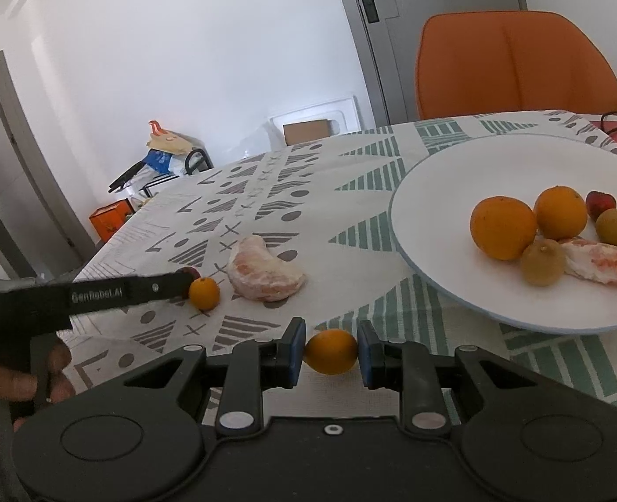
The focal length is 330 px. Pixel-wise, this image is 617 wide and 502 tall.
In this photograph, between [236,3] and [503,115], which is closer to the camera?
[503,115]

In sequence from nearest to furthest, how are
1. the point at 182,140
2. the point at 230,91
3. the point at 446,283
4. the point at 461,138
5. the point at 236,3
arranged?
the point at 446,283 → the point at 461,138 → the point at 236,3 → the point at 230,91 → the point at 182,140

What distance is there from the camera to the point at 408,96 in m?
1.424

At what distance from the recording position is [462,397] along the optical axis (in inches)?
2.90

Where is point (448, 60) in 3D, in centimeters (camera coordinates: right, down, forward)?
(26.6, -37.4, 52.0)

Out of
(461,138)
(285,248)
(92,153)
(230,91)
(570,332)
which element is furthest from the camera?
(92,153)

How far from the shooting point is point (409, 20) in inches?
46.65

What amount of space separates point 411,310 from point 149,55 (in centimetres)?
202.9

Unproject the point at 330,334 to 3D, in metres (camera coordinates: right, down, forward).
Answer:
(0.009, 0.033, 0.126)

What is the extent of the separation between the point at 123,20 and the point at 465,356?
2.229m

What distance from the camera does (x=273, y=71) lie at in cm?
149.0

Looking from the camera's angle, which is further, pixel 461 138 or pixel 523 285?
pixel 461 138

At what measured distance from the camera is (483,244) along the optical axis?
0.174 m

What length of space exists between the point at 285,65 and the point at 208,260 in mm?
1493

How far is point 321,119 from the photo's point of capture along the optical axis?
1.579 metres

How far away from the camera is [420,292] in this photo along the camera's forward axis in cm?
18.5

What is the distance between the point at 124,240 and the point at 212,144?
5.046 ft

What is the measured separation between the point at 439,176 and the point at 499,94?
1.633 ft

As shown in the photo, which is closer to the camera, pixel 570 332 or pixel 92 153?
pixel 570 332

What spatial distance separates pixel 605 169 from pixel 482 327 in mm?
172

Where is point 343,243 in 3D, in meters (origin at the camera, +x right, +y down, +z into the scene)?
(0.026, -0.006, 0.248)

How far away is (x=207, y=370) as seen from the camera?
87 millimetres

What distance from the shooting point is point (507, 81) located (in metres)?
0.526
